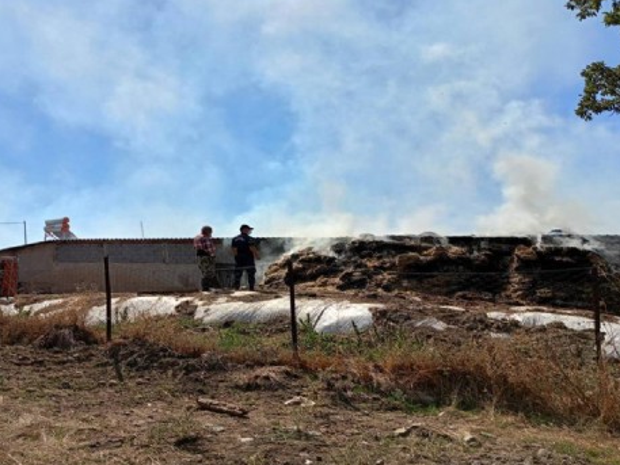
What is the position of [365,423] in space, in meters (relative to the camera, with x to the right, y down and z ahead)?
(0.45, 1.55, 5.67)

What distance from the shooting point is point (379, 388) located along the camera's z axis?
6.72 meters

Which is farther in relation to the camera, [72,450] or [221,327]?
[221,327]

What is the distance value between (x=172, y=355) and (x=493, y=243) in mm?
8756

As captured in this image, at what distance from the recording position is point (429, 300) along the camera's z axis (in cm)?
1206

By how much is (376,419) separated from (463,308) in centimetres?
511

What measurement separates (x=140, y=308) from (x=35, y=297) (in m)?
3.95

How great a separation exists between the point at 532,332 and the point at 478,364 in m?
2.31

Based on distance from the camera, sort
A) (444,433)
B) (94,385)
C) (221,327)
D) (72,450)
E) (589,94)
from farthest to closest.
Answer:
(589,94)
(221,327)
(94,385)
(444,433)
(72,450)

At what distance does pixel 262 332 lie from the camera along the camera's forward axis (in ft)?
31.6

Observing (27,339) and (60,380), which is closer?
(60,380)

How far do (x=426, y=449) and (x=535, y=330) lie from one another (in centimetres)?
449

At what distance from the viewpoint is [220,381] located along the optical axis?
7.03 m

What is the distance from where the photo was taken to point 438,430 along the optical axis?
5483 mm

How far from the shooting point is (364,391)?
22.1 ft

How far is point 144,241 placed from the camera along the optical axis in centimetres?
2160

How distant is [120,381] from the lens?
7.04 metres

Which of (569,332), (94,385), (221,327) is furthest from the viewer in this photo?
(221,327)

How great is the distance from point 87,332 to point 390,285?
6.66m

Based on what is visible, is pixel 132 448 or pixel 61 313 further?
pixel 61 313

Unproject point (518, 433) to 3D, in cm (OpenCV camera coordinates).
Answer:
(164, 158, 558)

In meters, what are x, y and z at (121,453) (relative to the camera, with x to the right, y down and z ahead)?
(-1.24, 1.45, 4.51)

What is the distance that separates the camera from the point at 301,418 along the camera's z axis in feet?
18.7
